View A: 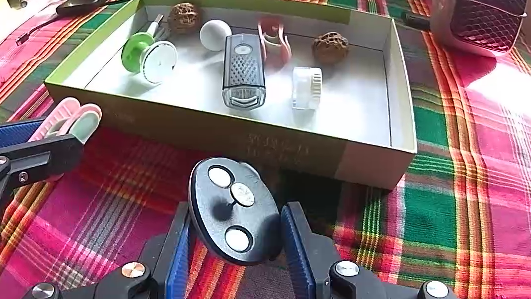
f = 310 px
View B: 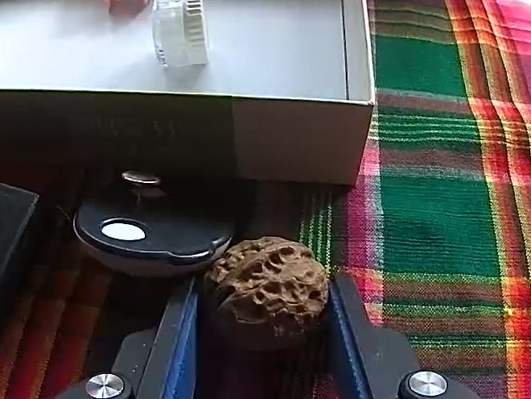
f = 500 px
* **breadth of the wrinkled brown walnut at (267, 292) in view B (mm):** 28
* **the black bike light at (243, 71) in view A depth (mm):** 196
